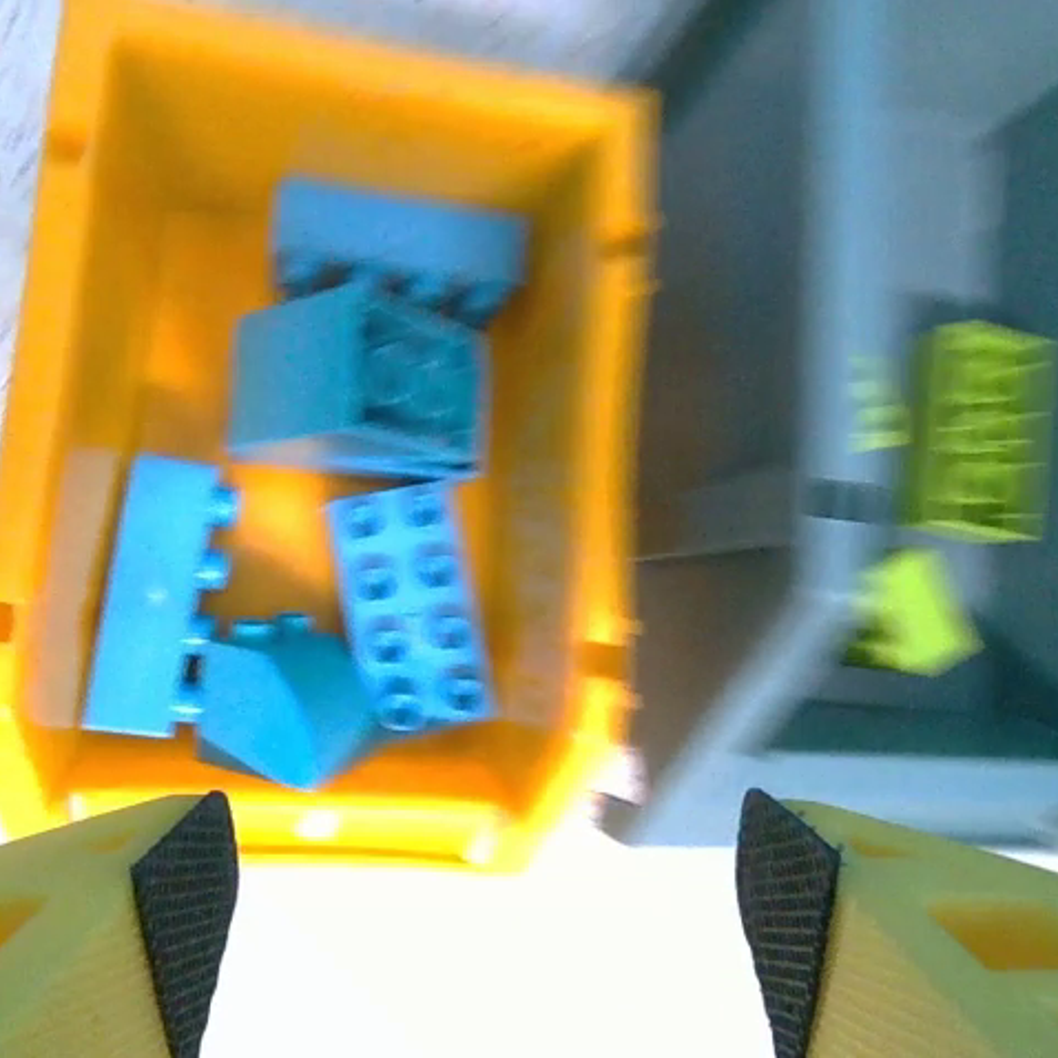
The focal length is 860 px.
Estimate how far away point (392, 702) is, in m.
0.214
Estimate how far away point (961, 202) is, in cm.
29.5
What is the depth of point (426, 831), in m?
0.199
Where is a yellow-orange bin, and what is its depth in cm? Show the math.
Location: (576, 439)
Opposite edges: (271, 854), (394, 49)
Size in the image = sqrt((394 - 271)^2 + (854 - 49)^2) = 814 px
True size: about 17.7 cm
Distance from the camera = focal length * true size / size in the image = 860 * 17.7 / 814 = 18.7 cm
